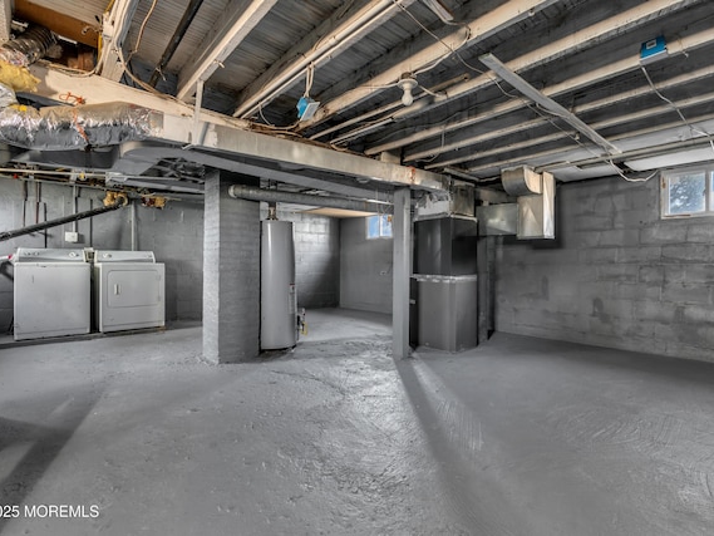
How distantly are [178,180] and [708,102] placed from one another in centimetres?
491

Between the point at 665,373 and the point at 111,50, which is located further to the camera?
the point at 665,373

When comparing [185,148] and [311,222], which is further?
[311,222]

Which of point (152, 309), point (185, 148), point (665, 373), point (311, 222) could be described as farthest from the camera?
point (311, 222)

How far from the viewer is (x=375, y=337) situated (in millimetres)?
5012

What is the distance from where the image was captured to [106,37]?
183cm

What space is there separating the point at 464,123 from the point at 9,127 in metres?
2.81

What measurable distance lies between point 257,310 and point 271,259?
1.94 ft

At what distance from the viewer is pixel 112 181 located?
173 inches

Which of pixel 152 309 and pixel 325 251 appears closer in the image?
pixel 152 309

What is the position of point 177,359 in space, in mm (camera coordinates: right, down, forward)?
(-1852, 953, 3832)

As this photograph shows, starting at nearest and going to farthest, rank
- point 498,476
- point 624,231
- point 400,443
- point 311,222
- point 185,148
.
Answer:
point 498,476
point 400,443
point 185,148
point 624,231
point 311,222

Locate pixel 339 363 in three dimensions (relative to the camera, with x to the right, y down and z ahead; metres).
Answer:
(-0.17, 1.00, 3.76)

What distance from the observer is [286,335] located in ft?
13.7

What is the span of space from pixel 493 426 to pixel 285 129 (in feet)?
8.60

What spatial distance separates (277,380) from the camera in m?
3.21

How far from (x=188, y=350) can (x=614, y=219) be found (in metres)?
5.31

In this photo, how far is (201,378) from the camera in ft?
10.7

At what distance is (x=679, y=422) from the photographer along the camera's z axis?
2.31 metres

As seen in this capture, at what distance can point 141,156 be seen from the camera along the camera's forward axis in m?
2.74

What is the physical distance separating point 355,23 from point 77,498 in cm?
248

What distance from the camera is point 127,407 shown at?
8.66 ft

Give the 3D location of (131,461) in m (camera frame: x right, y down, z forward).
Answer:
(-1.18, 1.01, 1.94)
